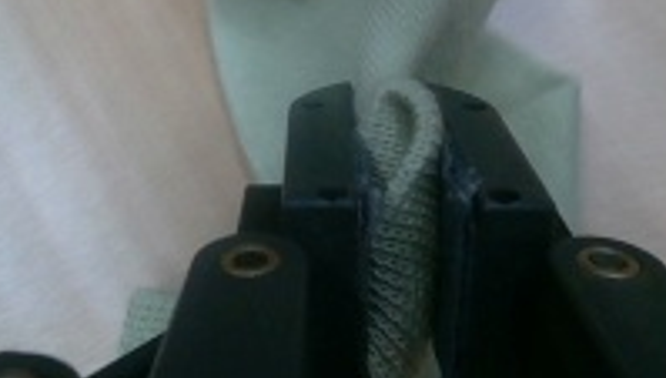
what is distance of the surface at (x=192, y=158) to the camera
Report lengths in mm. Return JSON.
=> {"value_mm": 119}
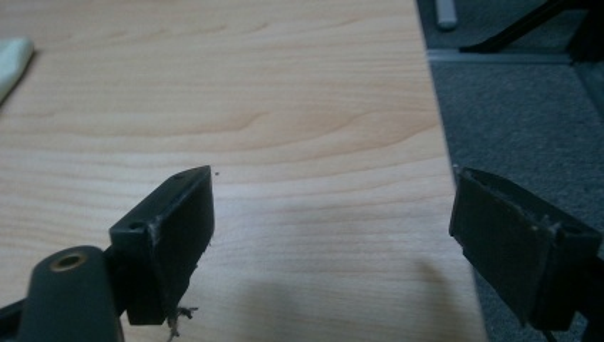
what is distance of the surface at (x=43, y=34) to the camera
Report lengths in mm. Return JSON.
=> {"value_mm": 264}
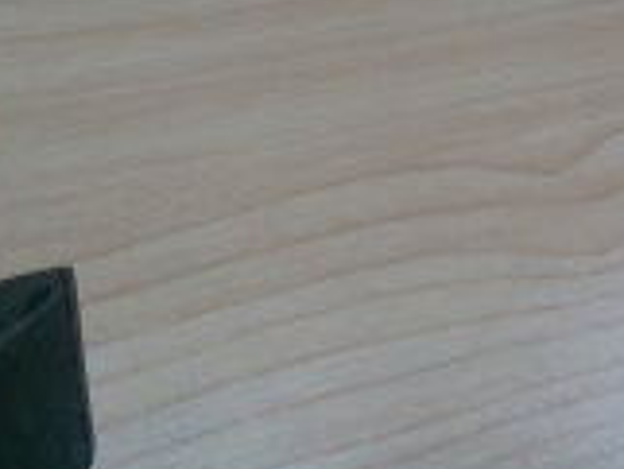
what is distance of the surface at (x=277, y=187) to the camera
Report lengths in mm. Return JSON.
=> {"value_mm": 179}
